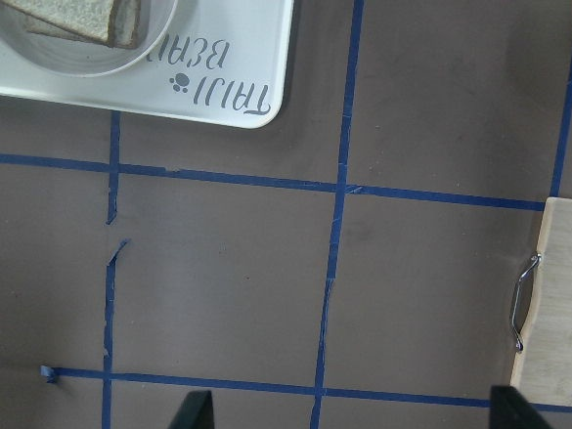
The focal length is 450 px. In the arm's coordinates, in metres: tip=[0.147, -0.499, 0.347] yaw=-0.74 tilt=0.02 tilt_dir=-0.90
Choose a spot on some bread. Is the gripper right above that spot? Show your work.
Bread: at (127, 19)
Spot straight below the gripper: (320, 256)
Error right in the picture ≈ -0.188 m
Error up in the picture ≈ 0.245 m
Picture right, in the arm's axes = (cos(yaw), sin(yaw)) = (cos(-0.74), sin(-0.74)) = (0.738, -0.674)
Picture up, in the arm's axes = (-sin(yaw), cos(yaw)) = (0.674, 0.738)
Move = error right × picture right + error up × picture up = -0.188 × (0.738, -0.674) + 0.245 × (0.674, 0.738) = (0.026, 0.308) m
Target = tip + move = (0.147, -0.499) + (0.026, 0.308) = (0.173, -0.191) m
Length of the move = √(0.026² + 0.308²) = 0.309 m
Lined up (within 0.02 m)? 0.309 ≥ 0.02, so no
